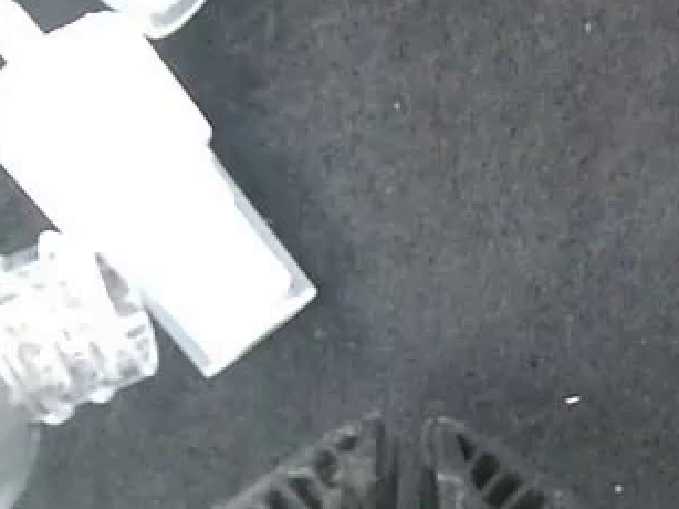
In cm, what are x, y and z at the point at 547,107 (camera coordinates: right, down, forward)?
(3.0, -2.1, 14.3)

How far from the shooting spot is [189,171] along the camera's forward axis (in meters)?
0.134

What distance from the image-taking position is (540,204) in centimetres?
14.3

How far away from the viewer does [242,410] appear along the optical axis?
14.6cm

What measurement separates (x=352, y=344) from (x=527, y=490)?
41 millimetres

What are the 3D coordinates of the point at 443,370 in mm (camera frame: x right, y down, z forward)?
(15, 17, 143)

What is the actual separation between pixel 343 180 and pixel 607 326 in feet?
0.142

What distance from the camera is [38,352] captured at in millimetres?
128

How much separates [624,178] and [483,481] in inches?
2.02

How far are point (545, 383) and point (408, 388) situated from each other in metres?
0.020

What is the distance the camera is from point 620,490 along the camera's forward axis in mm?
141

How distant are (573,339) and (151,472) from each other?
0.207ft

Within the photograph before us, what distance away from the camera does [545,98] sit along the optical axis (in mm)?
143

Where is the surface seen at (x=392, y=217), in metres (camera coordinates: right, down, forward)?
(0.008, -0.005, 0.144)

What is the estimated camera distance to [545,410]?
0.141 meters

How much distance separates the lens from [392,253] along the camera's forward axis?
0.144 meters

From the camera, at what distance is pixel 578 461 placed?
14.1 centimetres
